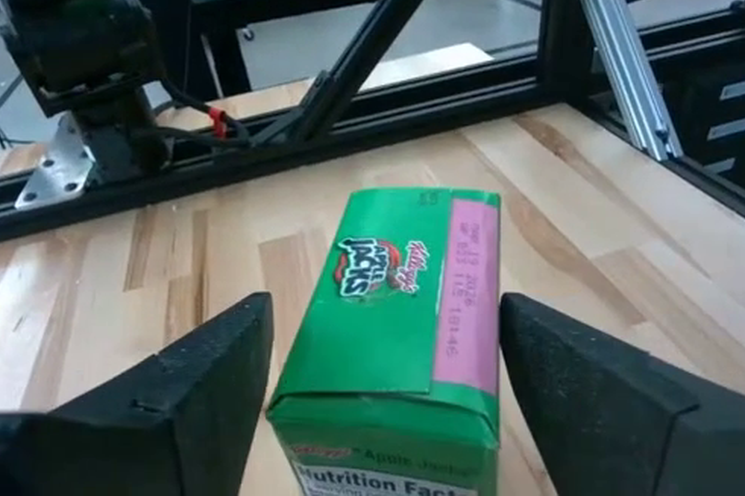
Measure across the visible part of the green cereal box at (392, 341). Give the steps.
Real size ≈ 3.9 cm
Edge pixels: (293, 341), (498, 341)
Apparent size = 498 − 293 = 205 px
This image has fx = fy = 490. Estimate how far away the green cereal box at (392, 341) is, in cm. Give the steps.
Depth = focal length × real size ÷ apparent size = 490 × 3.9 ÷ 205 = 9.3 cm
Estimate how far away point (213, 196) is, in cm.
37.6
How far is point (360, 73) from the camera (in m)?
0.367
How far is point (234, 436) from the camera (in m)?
0.081
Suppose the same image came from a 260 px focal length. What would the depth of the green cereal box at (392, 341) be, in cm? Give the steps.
Depth = focal length × real size ÷ apparent size = 260 × 3.9 ÷ 205 = 4.9 cm
